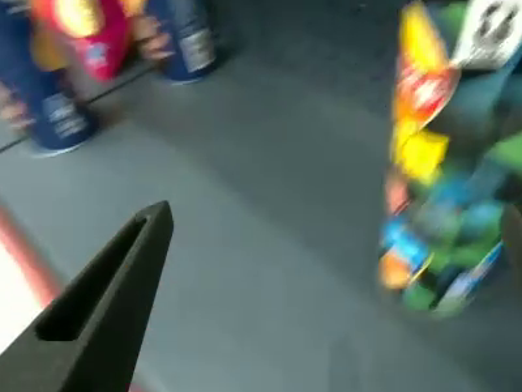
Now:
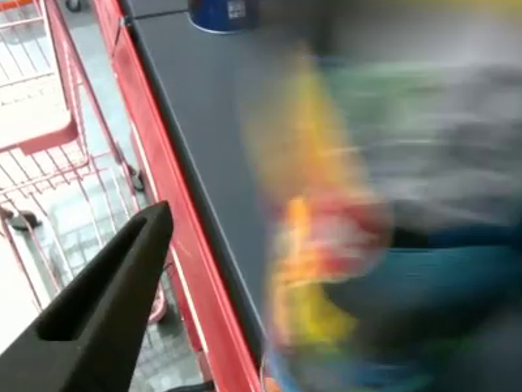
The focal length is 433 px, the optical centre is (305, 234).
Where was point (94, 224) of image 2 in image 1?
hidden
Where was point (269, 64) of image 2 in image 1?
[121, 168]
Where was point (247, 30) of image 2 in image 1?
[88, 140]
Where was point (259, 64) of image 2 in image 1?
[111, 172]
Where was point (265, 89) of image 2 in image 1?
[125, 196]
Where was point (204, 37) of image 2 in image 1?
[47, 163]
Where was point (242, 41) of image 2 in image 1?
[87, 153]
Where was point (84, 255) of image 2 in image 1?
hidden
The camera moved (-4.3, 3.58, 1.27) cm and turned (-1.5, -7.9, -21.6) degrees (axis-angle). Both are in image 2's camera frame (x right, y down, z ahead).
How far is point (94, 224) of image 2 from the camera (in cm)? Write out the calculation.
In image 1: hidden, so can't triangulate
Estimated depth ≈ 135.0 cm
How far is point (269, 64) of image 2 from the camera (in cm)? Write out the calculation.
In image 1: (121, 168)
Lens distortion: small
Without the rotation = (121, 168) rotated by (1.5, 7.9, 21.6) degrees = (223, 110)
Shift in x = 223 − 269 = -46 px
Pixels from centre = 223 − 305 = -82 px
Depth = (focal length × move right − pixels from centre × move ahead) / shift = (433 × (-4.3) − (-82) × 1.27) / (-46) = (-1861.9 − (-104.14)) / (-46) = -1757.76 / (-46) = 38.2 cm
